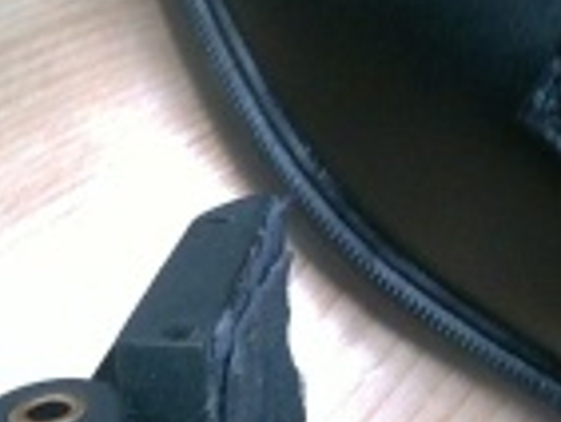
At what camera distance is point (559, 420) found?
0.461 feet

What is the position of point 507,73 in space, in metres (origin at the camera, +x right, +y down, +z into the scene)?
(0.032, -0.019, 0.119)

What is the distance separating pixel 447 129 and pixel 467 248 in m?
0.02

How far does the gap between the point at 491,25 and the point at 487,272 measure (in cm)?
4.0

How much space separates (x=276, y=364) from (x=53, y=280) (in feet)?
0.22

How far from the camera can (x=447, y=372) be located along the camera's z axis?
6.20 inches

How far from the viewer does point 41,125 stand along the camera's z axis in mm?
166

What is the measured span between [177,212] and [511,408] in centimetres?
7.2

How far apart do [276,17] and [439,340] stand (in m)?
0.07

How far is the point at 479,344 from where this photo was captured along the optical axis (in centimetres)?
14.3

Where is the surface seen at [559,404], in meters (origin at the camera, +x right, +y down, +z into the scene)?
(0.047, 0.032, 0.138)

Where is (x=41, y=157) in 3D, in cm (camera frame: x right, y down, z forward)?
(-4.2, -0.9, 16.4)

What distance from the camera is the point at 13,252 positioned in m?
0.16

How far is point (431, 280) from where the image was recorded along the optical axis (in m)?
0.15

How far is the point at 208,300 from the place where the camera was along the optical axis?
0.272 feet

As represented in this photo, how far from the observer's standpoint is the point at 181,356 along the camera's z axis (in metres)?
0.08

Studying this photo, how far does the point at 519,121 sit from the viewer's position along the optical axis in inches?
4.68
